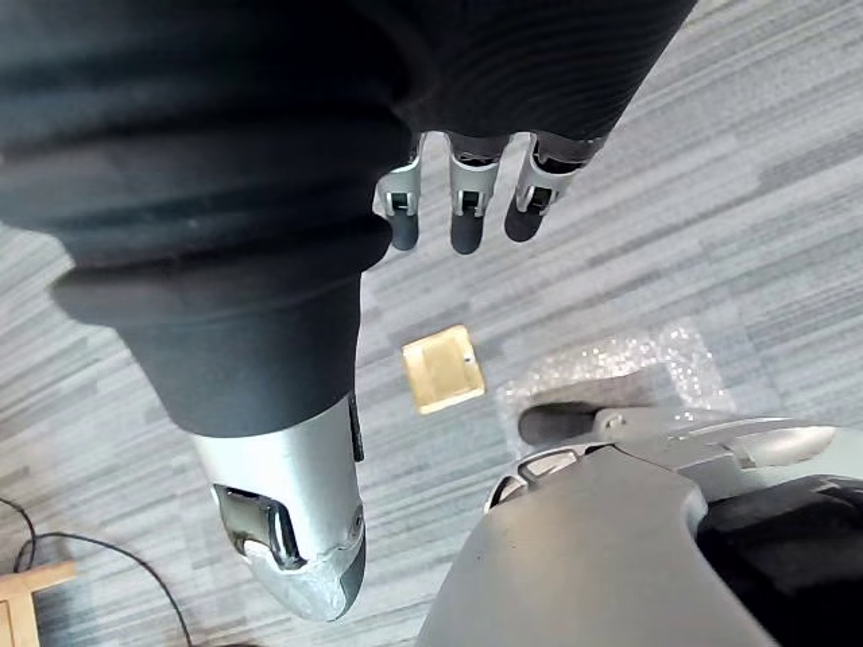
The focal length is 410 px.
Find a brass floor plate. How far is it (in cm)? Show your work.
Position in the image: (442, 367)
Edges: (430, 336), (453, 405)
Size in pixels = sqrt((453 - 430)^2 + (405 - 336)^2) = 73 px
True size: about 11.5 cm
Depth = focal length * true size / size in pixels = 410 * 11.5 / 73 = 64.6 cm
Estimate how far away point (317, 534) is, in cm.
8.8
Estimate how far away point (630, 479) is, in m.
0.11
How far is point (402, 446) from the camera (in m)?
0.64
